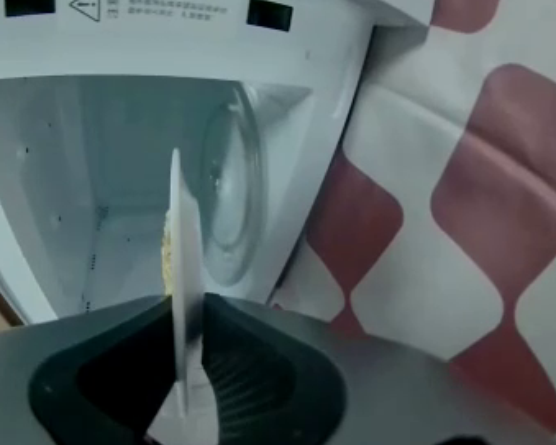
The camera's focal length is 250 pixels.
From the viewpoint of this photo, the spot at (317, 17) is 10.0 centimetres away.
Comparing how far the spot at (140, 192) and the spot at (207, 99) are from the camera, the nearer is the spot at (207, 99).
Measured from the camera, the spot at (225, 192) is 26.4 centimetres away.
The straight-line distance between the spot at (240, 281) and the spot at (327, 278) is 8.7 centimetres.
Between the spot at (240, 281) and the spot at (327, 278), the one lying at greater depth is the spot at (240, 281).
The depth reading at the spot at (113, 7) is 5.9 centimetres.
